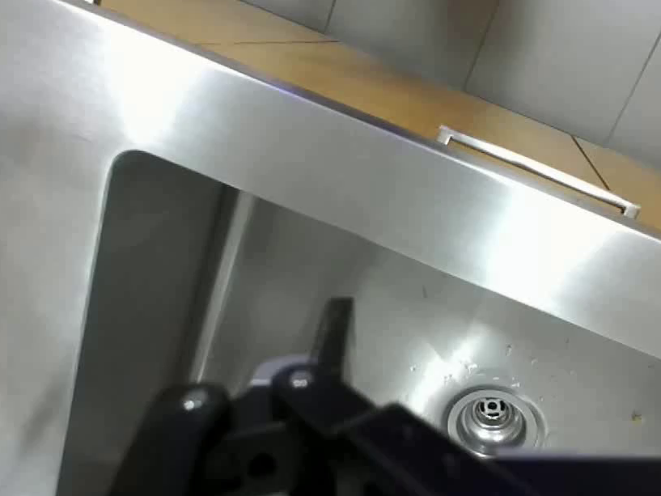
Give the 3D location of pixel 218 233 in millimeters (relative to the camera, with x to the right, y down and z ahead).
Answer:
(-120, -16, 665)

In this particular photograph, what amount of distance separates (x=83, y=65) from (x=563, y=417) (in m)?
0.594

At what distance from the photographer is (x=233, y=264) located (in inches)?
27.89

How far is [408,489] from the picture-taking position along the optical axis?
80 millimetres

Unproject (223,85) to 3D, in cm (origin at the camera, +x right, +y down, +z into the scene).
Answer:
(-7.1, -10.9, 41.2)

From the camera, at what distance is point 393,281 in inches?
26.38

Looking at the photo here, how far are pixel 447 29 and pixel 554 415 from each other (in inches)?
22.33

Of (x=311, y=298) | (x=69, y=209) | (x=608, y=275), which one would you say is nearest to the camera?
(x=608, y=275)

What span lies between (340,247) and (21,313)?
0.309 meters

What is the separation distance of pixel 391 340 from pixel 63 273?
1.166ft

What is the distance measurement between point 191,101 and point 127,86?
4.6 cm

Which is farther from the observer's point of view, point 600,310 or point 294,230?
point 294,230

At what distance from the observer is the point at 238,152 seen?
42.6 centimetres

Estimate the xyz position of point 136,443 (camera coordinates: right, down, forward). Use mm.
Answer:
(-31, 31, 99)

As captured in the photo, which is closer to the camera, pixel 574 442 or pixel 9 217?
pixel 9 217

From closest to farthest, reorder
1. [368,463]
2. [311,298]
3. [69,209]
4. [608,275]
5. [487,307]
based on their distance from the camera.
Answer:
[368,463]
[608,275]
[69,209]
[487,307]
[311,298]

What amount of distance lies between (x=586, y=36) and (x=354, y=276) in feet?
1.640

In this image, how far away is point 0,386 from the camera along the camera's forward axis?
54.5cm

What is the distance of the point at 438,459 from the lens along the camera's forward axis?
0.085 metres

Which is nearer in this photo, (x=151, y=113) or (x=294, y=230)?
(x=151, y=113)

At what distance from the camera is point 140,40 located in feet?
1.362

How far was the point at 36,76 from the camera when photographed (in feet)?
1.450

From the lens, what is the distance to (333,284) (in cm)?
69.0
